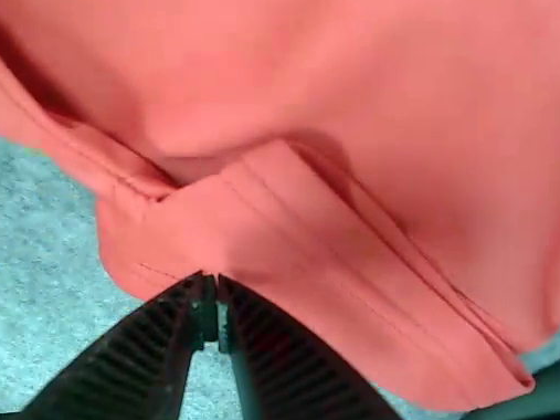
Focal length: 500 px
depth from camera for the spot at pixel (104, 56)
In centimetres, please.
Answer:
12.4 centimetres
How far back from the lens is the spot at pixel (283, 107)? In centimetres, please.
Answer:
12.4 centimetres
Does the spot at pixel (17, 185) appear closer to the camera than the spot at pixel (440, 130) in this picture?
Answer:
no
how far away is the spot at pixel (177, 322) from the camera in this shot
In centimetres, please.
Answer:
10.9 centimetres
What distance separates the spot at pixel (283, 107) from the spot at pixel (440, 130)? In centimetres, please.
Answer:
3.8 centimetres
